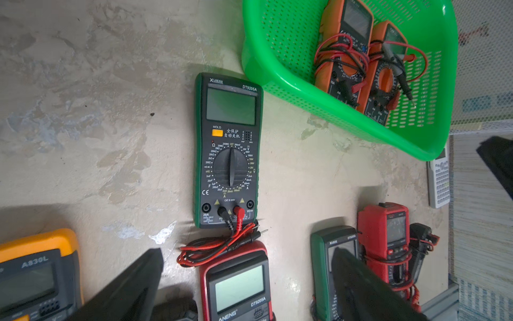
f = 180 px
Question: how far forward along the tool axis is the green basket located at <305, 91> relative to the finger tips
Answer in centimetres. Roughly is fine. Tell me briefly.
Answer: About 11 centimetres, forward only.

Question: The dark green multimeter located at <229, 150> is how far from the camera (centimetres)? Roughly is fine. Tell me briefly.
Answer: It's roughly 21 centimetres from the lens.

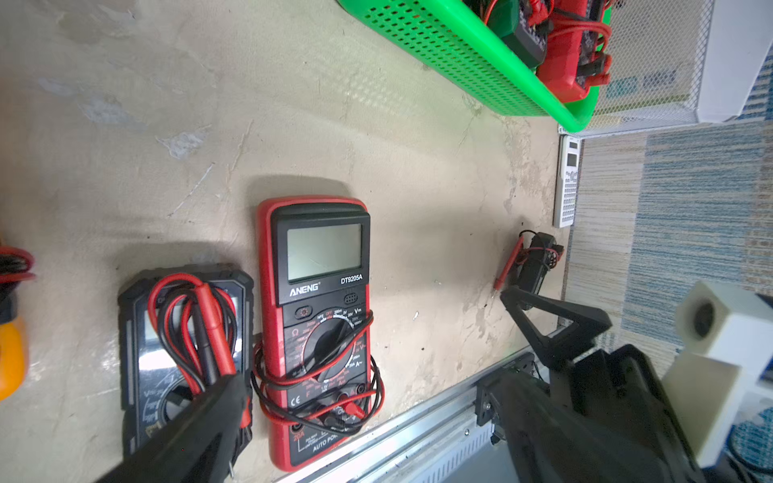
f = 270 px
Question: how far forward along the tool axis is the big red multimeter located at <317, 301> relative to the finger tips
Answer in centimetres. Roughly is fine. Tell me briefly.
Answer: About 9 centimetres, forward only.

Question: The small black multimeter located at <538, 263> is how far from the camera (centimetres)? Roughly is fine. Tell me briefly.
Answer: It's roughly 42 centimetres from the lens.

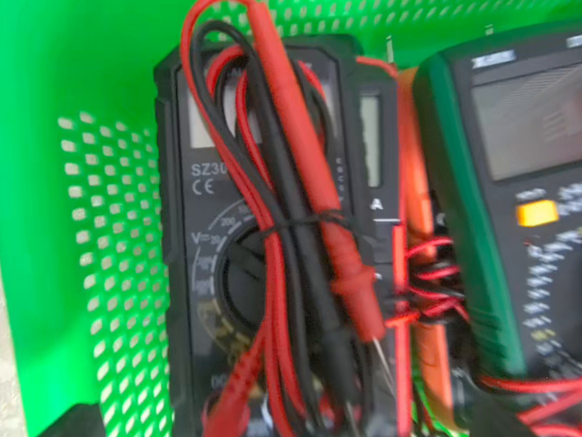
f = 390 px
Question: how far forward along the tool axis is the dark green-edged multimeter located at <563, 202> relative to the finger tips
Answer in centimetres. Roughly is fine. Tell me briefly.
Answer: About 6 centimetres, forward only.

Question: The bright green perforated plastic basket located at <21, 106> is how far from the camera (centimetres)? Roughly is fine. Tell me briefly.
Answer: It's roughly 11 centimetres from the lens.

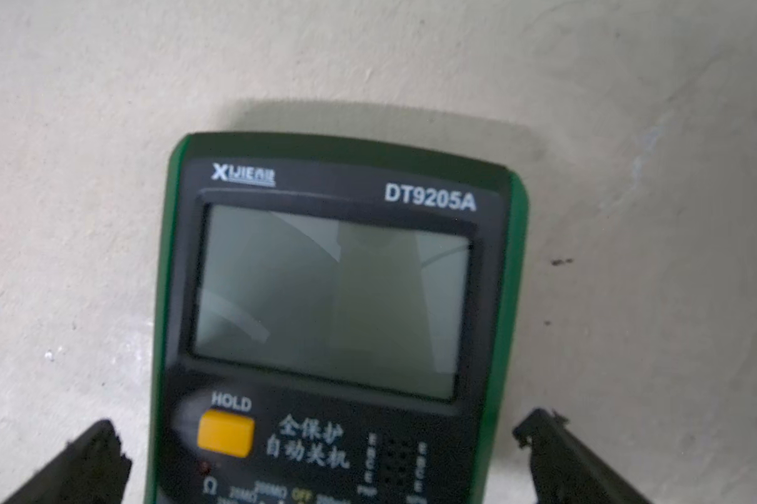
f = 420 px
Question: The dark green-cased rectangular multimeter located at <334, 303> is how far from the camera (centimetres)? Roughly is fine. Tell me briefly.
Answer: It's roughly 10 centimetres from the lens.

